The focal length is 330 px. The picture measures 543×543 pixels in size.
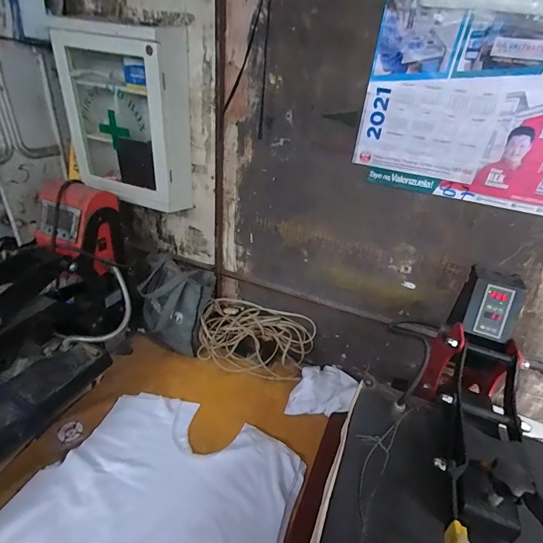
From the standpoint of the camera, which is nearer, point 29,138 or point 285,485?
point 285,485

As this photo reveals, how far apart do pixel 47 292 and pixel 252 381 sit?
23.58 inches

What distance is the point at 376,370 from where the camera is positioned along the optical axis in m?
1.01

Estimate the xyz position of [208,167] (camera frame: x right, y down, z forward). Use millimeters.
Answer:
(-176, -291, 945)

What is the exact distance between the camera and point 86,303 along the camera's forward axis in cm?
93.6

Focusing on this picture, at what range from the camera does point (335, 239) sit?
2.943 ft

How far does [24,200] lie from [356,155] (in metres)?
0.99

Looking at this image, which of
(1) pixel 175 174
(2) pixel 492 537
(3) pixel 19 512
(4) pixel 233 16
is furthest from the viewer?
(1) pixel 175 174

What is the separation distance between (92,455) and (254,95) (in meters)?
0.92

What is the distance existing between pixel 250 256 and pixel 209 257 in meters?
0.15

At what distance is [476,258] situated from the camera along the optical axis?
78.1 cm

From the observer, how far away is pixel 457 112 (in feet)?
2.22

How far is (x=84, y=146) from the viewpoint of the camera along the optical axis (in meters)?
0.94

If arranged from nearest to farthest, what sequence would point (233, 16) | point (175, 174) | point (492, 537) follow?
1. point (492, 537)
2. point (233, 16)
3. point (175, 174)

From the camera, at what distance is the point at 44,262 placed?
0.84 metres

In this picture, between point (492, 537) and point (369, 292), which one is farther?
point (369, 292)

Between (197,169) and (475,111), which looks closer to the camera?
(475,111)

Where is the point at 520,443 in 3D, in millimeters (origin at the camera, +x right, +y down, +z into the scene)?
(378, 261, 474)

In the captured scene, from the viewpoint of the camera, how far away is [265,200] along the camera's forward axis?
0.93 m

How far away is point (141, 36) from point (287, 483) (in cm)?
103.5

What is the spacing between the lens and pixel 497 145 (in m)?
0.67

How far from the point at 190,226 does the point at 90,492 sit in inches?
28.92

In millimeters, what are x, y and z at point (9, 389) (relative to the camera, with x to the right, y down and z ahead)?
(-559, 255, 708)
